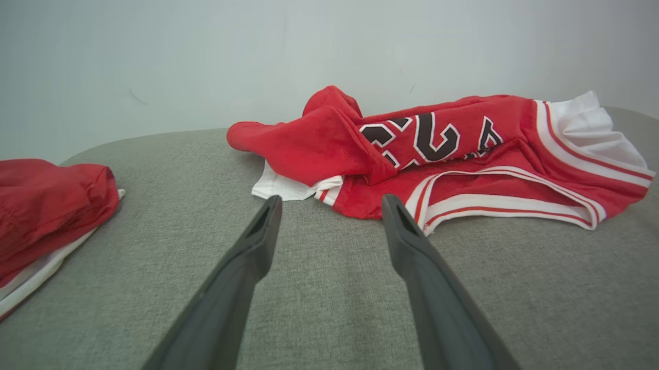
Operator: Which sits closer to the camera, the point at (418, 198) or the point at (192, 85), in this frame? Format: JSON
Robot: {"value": "point at (418, 198)"}
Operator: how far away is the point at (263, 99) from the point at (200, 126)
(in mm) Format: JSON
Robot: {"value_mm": 150}
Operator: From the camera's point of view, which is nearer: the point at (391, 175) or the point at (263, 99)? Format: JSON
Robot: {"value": "point at (391, 175)"}
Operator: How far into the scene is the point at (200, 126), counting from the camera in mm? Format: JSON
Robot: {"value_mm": 540}
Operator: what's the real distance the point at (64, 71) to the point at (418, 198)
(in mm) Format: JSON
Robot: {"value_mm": 674}
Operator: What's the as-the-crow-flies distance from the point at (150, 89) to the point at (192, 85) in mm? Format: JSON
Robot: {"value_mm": 84}
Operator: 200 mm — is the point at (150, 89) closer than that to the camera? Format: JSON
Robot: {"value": false}
